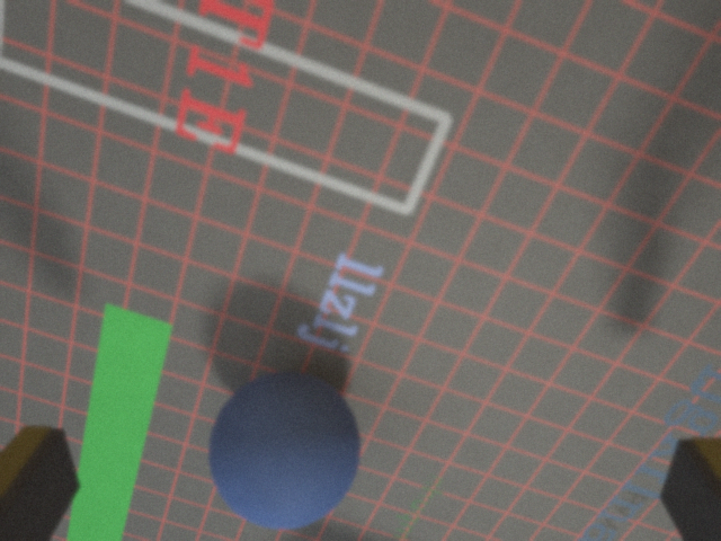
Please report the distance between the lens and pixel 715,26. In mm, please.
Answer:
About 76 millimeters
Next, the distance between pixel 16,237 and pixel 61,121. In mm, please.
Answer:
About 24 millimeters
If I'm looking through this camera, how far away is pixel 16,237? In mm, please.
Answer:
About 98 millimeters
Looking at this photo, what's the depth of the ball at 284,450? In mm, please.
Answer:
About 87 millimeters
Give the depth of pixel 35,73 relative to the camera. In mm, please.
Answer:
About 85 millimeters
